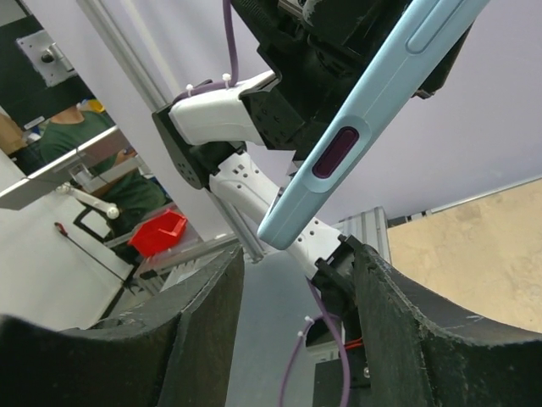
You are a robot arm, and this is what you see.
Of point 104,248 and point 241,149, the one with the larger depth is point 104,248.
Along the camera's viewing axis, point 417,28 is 7 cm out.
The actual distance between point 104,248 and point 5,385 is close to 323 cm.
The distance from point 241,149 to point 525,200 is 47 cm.
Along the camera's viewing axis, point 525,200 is 58 cm out.
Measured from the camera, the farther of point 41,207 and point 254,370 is point 41,207.
